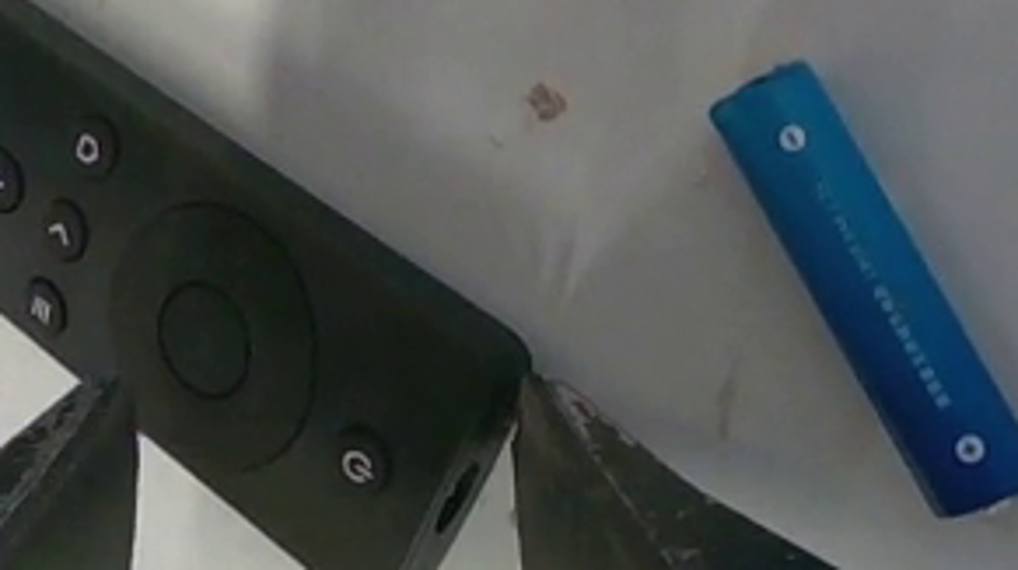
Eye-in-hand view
**Question:** If the remote were stacked directly on top of the blue battery @ (942, 410), which way would the remote have to shift sideways in the image: left or right?
**Answer:** right

**Question:** To get the remote out of the picture by the longest sideways route, do I slide it left or right?
**Answer:** right

**Question:** If someone assumed the remote was exactly as large as the blue battery @ (942, 410), would they overestimate or underestimate the size of the remote?
**Answer:** underestimate

**Question:** Held at the same distance in front of a wrist camera, which would block more of the view, the remote or the blue battery @ (942, 410)?
**Answer:** the remote

